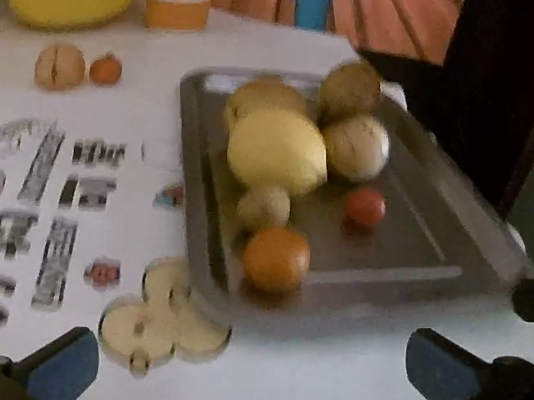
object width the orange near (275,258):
1.3 in
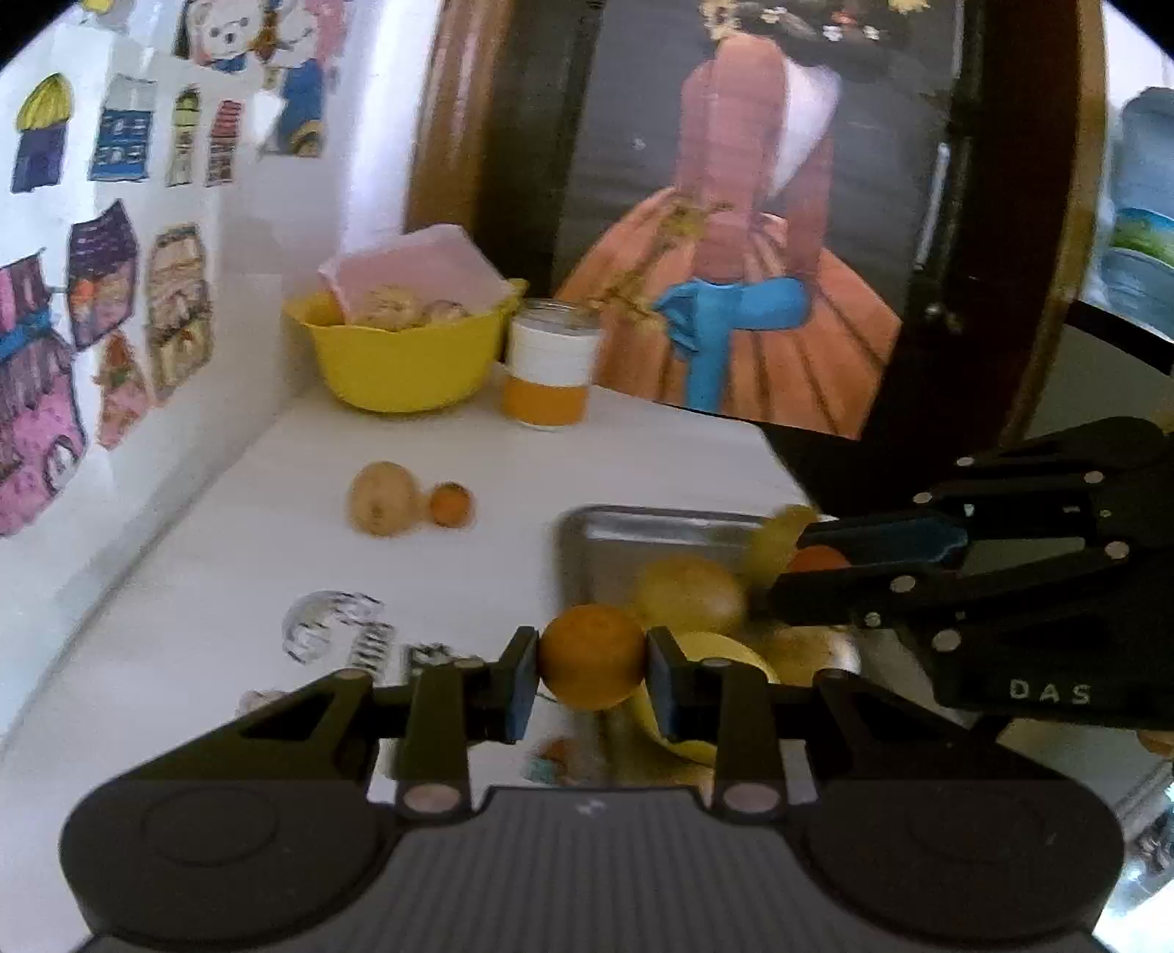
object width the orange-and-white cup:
3.0 in
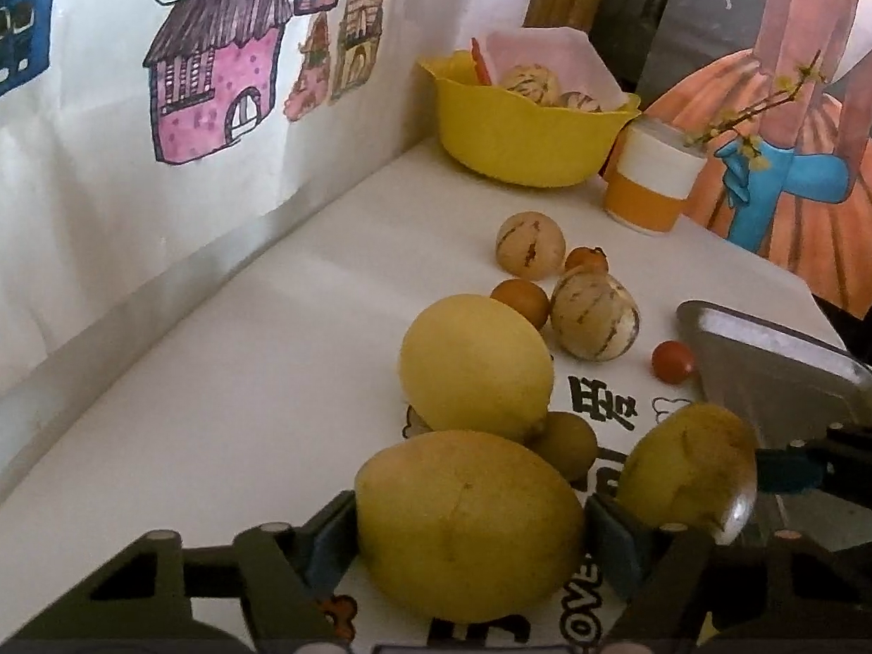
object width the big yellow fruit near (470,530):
2.2 in
